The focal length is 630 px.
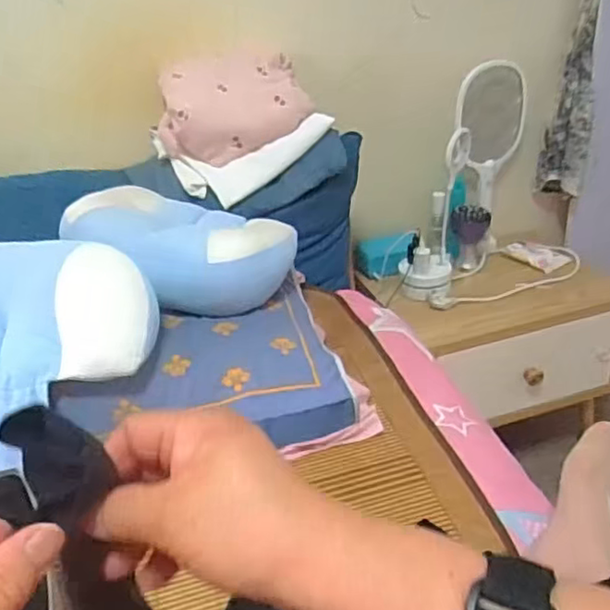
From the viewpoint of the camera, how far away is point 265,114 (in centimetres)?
103.3

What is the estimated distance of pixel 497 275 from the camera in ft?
4.440

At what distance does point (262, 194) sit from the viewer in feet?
3.446

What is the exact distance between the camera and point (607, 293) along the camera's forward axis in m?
1.238

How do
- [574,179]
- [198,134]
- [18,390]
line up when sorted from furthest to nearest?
[574,179]
[198,134]
[18,390]

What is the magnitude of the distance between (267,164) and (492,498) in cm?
62.7

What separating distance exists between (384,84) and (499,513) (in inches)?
38.59

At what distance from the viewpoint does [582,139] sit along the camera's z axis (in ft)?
4.369

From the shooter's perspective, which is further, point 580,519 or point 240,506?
point 580,519

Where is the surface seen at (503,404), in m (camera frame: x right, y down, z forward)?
(0.394, 0.197, 1.255)

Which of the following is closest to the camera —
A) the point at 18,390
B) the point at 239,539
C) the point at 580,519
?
the point at 239,539

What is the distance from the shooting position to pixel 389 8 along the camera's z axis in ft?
4.212

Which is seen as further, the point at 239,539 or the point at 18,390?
the point at 18,390

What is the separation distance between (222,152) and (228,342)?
37.3 centimetres

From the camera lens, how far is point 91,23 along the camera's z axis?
1078 millimetres

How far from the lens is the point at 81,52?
109.2 cm

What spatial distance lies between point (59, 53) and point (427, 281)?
0.790m

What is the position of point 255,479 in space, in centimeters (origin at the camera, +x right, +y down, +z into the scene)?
(-1.9, 6.6, 24.0)

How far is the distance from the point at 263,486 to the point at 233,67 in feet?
3.317

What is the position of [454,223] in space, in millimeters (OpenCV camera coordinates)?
(316, -173, 1339)

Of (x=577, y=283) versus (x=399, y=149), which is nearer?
(x=577, y=283)

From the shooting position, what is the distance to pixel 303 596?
223 mm

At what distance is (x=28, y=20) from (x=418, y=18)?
2.429 ft
